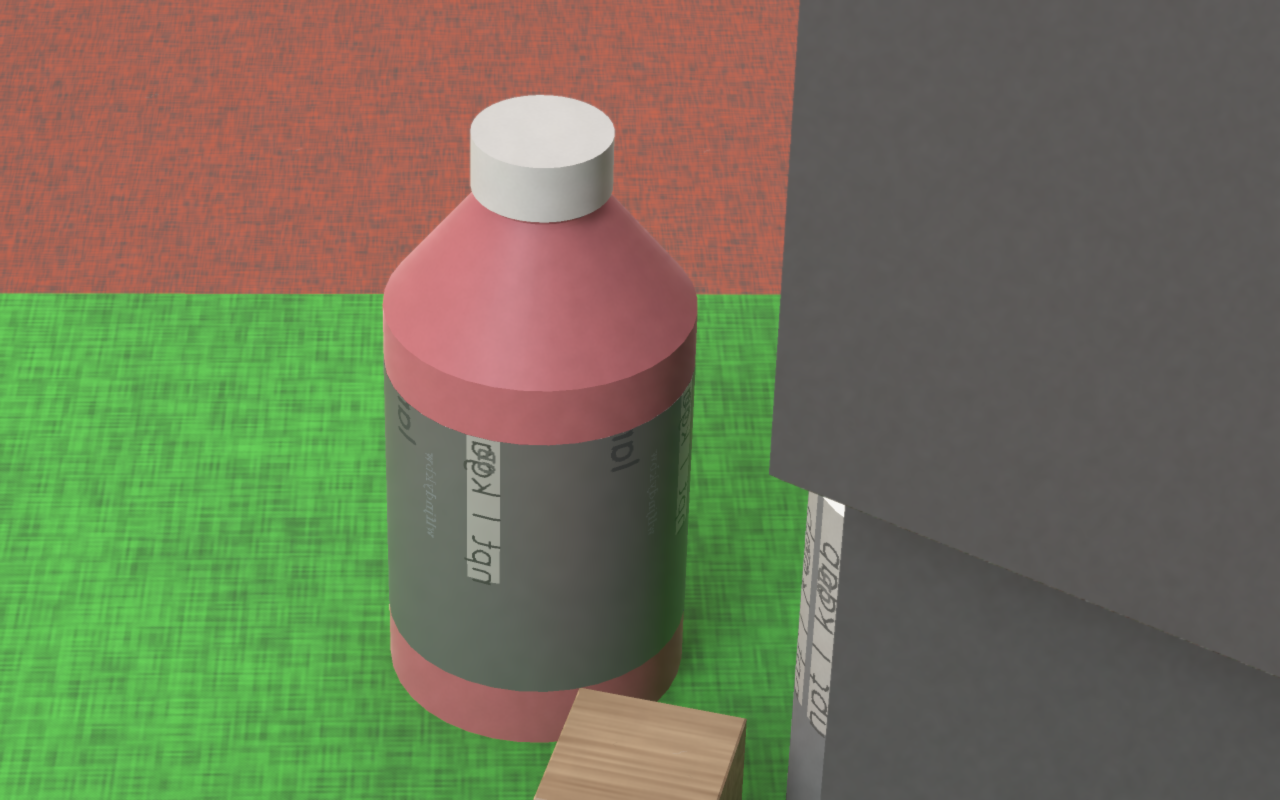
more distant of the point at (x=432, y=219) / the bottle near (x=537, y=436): The point at (x=432, y=219).
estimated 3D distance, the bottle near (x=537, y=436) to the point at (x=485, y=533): 1.2 in.
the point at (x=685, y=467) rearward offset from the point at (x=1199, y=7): 13.4 in.
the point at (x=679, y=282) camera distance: 26.3 in.
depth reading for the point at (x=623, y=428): 25.7 in.
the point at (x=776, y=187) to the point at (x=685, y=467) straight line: 69.7 in.
